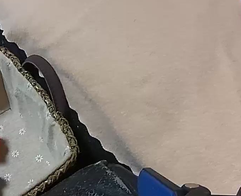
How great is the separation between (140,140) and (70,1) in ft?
0.51

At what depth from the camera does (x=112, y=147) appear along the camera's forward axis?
0.22m

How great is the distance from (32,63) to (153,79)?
0.13 meters

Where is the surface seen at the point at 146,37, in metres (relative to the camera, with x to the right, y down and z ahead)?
(0.023, -0.050, 0.218)

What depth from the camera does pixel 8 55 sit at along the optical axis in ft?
0.92

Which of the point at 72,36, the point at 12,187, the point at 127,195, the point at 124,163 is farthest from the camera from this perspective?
the point at 12,187

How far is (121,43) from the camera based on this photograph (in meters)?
0.22

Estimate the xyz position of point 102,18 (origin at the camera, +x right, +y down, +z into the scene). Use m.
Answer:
(-0.015, -0.073, 0.236)

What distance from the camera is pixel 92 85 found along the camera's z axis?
0.22 meters

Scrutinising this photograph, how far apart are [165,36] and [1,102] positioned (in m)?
0.23

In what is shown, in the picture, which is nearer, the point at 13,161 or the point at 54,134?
the point at 54,134

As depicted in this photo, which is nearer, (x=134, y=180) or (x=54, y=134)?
(x=134, y=180)

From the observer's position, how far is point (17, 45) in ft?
0.92

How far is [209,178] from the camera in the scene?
0.17m

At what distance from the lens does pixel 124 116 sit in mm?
204

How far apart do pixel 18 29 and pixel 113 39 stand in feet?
0.38

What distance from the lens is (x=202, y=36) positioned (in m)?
0.21
